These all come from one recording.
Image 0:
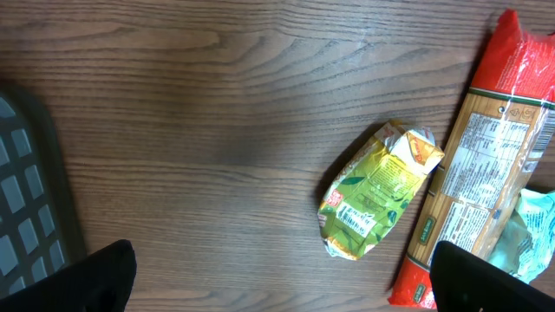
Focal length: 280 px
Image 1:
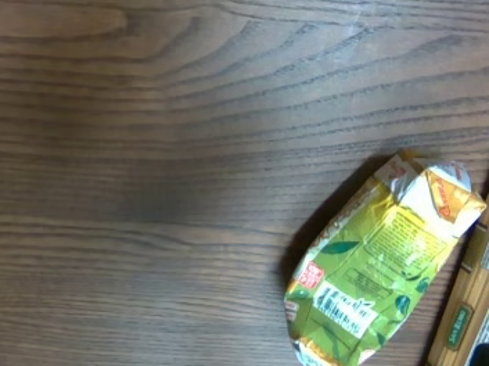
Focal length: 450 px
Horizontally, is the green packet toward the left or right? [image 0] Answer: Right.
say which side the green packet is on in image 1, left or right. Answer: Right.
